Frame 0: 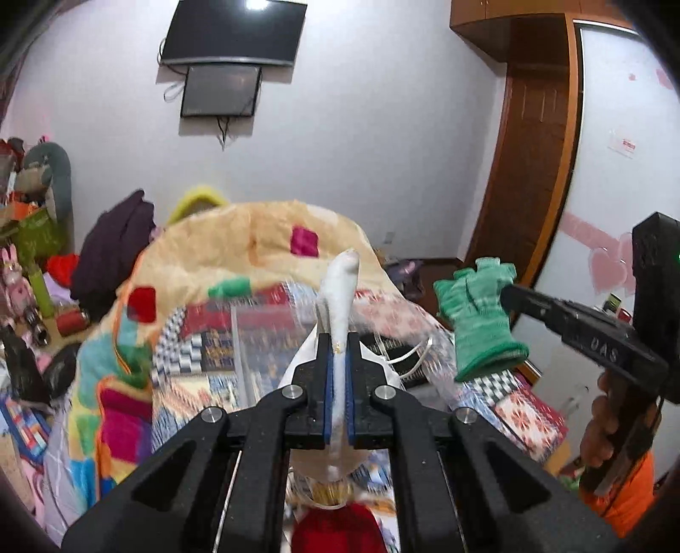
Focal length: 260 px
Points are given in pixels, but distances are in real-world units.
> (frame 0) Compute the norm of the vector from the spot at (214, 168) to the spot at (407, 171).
approx. 125.1 cm
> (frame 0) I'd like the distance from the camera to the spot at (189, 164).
approx. 114.9 cm
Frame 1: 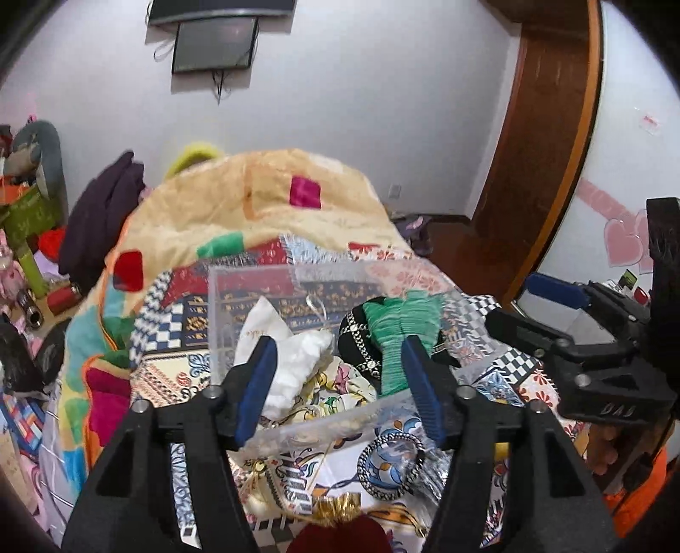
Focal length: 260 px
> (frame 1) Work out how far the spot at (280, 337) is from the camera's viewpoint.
approx. 23.2 cm
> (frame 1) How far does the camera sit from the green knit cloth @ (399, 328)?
approx. 23.5 cm
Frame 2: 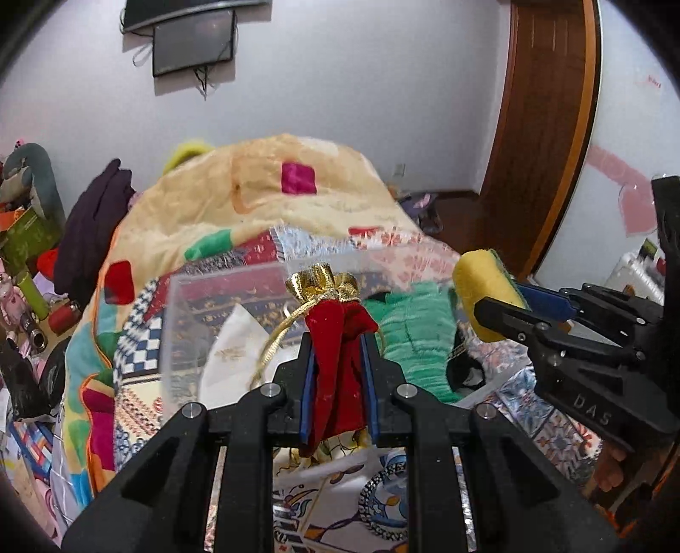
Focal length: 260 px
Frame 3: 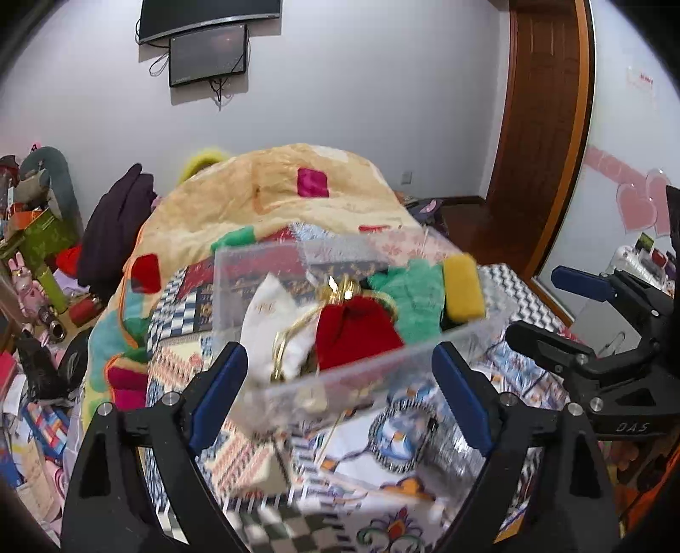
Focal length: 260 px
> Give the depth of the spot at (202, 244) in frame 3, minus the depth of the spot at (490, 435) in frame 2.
44.7 cm
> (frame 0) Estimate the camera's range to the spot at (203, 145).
approx. 113.5 cm
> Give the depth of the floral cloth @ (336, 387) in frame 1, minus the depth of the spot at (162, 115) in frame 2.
-66.6 cm
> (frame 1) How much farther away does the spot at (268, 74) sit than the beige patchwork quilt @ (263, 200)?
approx. 41.1 cm
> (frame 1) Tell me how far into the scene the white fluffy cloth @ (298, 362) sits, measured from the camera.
approx. 18.7 cm
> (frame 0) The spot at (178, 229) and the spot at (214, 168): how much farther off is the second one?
approx. 57.8 cm
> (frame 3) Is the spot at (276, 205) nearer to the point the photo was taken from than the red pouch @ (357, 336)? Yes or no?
no
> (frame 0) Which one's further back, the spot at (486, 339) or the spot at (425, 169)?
the spot at (425, 169)
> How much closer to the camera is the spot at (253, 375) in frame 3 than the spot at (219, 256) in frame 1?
25.5 cm
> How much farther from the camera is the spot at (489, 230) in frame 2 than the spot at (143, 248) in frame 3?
119.2 cm
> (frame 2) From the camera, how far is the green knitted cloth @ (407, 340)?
approx. 17.8 cm
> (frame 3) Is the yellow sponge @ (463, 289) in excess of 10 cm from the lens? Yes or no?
yes
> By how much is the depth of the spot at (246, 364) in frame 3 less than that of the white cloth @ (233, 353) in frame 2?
6.4 cm
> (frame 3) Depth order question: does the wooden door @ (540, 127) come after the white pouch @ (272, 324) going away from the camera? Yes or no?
yes
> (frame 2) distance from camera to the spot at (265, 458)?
approx. 5.0 cm
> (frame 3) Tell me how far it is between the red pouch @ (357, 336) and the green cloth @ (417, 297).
approx. 6.8 cm
